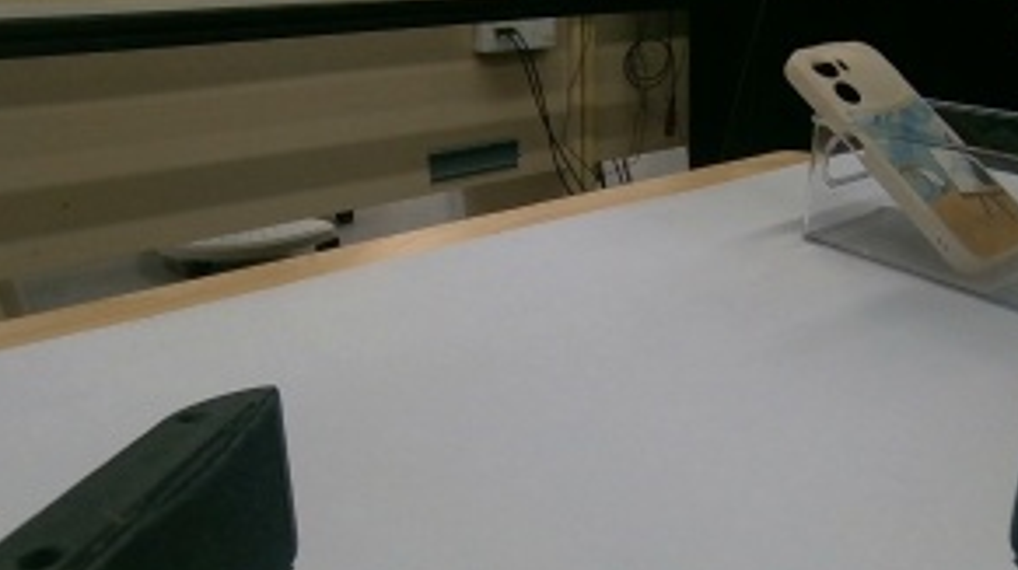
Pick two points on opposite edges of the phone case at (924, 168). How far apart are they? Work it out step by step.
Actual size ≈ 17.0 cm
Endpoints: (813, 47), (1009, 261)
Size in pixels = sqrt((1009 - 813)^2 + (261 - 47)^2) = 290 px
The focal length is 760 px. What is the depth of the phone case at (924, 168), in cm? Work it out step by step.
Depth = focal length * actual size / size in pixels = 760 * 17.0 / 290 = 44.6 cm
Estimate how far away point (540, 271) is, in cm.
42.8
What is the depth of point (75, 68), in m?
1.160
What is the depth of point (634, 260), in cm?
44.0
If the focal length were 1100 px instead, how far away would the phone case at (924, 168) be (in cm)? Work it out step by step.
Depth = focal length * actual size / size in pixels = 1100 * 17.0 / 290 = 64.5 cm
